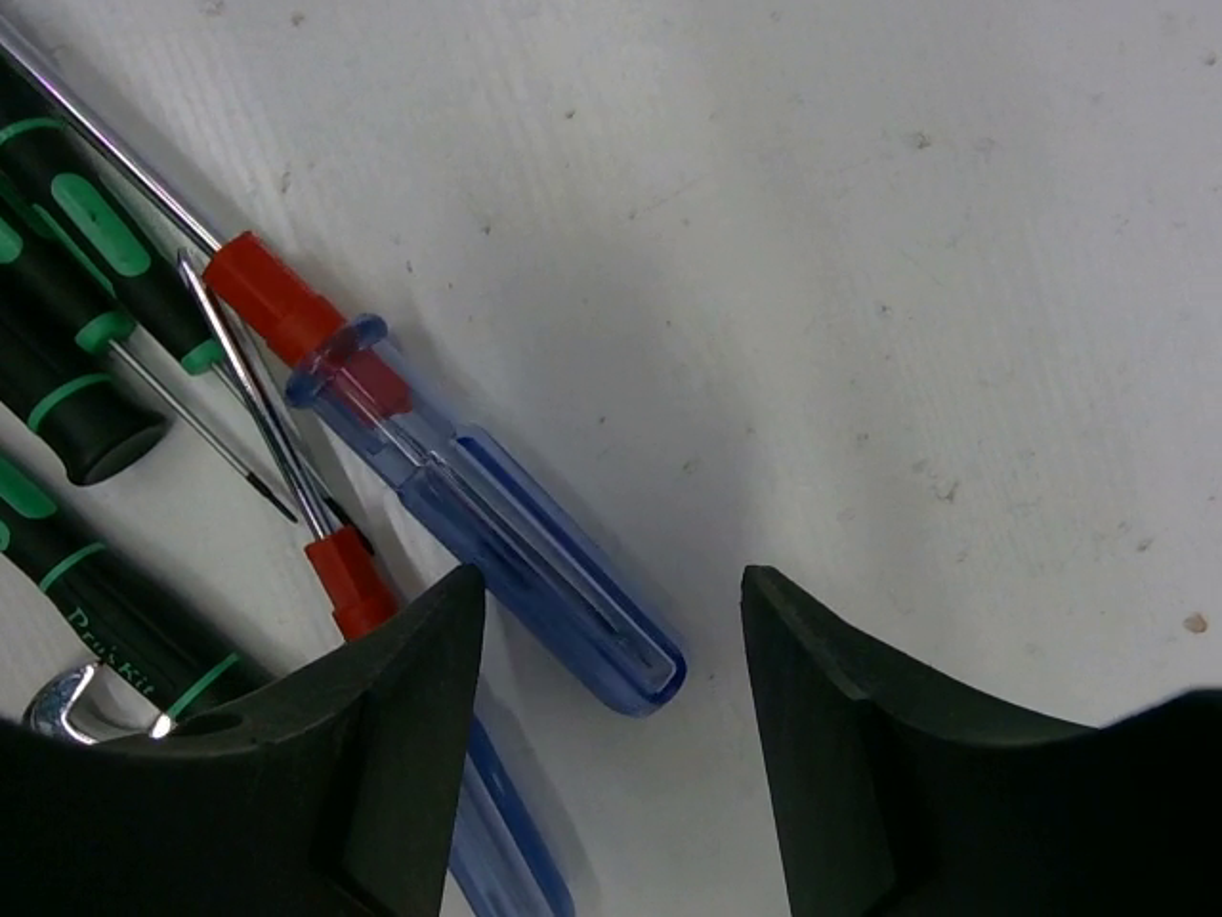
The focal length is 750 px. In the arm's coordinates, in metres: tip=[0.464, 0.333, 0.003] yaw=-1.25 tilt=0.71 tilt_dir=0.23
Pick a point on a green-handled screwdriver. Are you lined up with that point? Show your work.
Green-handled screwdriver: at (44, 281)
Going straight down, the gripper lands at: (610, 581)
Gap right in the image ≈ -0.103 m
Gap up in the image ≈ 0.059 m
Image right, in the arm's axes = (cos(yaw), sin(yaw)) = (cos(-1.25), sin(-1.25)) = (0.315, -0.949)
Image up, in the arm's axes = (-sin(yaw), cos(yaw)) = (0.949, 0.315)
Move = gap right × image right + gap up × image up = -0.103 × (0.315, -0.949) + 0.059 × (0.949, 0.315) = (0.024, 0.116) m
Target = tip + move = (0.464, 0.333) + (0.024, 0.116) = (0.488, 0.449) m
Distance to move = √(0.024² + 0.116²) = 0.118 m
Lined up (within 0.02 m)? 0.118 ≥ 0.02, so no
